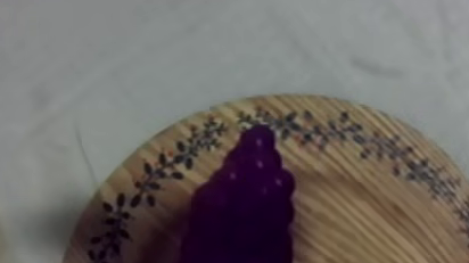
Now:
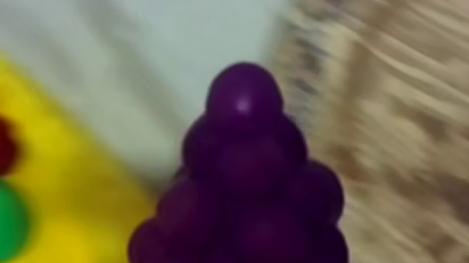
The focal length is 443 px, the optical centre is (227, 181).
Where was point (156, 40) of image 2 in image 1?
out of view
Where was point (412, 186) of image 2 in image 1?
out of view
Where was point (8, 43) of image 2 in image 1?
out of view
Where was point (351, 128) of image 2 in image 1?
out of view
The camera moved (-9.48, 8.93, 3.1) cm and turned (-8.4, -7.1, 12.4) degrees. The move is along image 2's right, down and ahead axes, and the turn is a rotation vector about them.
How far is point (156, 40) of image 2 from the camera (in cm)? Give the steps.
Match in image 1: out of view, so can't triangulate
Depth ~ 31.3 cm
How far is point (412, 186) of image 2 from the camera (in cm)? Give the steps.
Match in image 1: out of view, so can't triangulate
Depth ~ 28.6 cm
